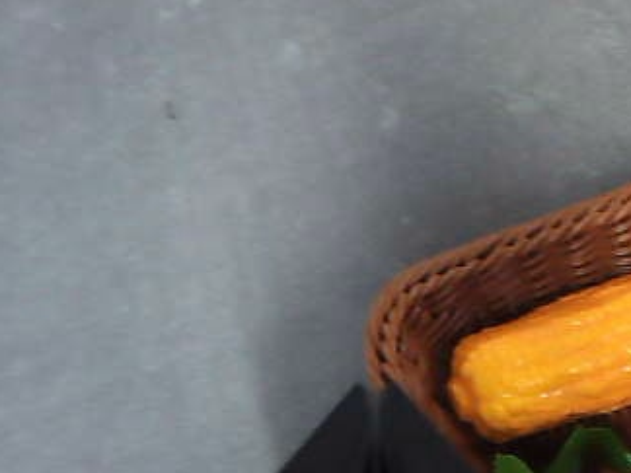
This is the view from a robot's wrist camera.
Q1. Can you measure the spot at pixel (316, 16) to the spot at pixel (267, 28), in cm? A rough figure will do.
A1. About 3 cm, straight-line.

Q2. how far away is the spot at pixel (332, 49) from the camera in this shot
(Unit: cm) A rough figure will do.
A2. I'd say 52 cm.

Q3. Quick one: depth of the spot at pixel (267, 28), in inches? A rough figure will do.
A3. Somewhere near 21 in.

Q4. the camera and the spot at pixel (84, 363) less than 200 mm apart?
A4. no

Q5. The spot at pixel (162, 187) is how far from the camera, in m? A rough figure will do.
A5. About 0.50 m from the camera.

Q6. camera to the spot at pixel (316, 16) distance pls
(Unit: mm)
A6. Depth: 531 mm.

